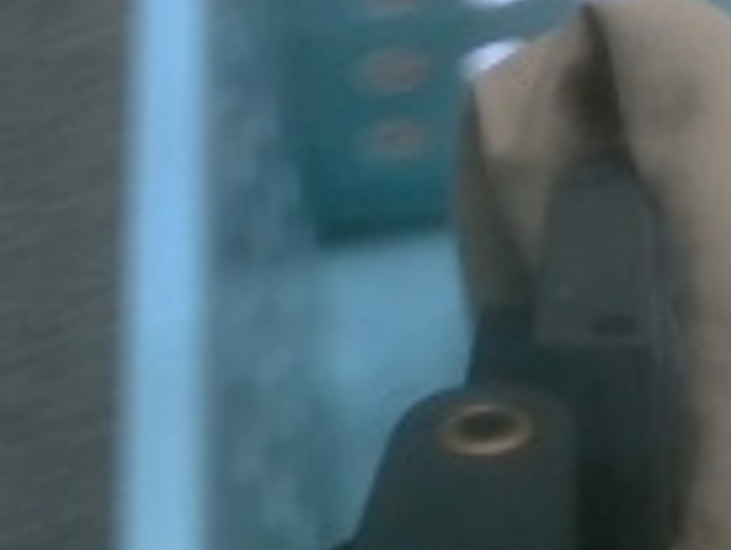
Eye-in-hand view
- camera range to pixel (509, 248): 115 mm
- depth separation pixel (525, 467) to pixel (701, 98): 26 mm
- more distant of pixel (376, 285) / pixel (376, 93): Pixel (376, 285)
- pixel (317, 387) camera distance: 173 mm
- pixel (392, 50) z-depth: 157 mm
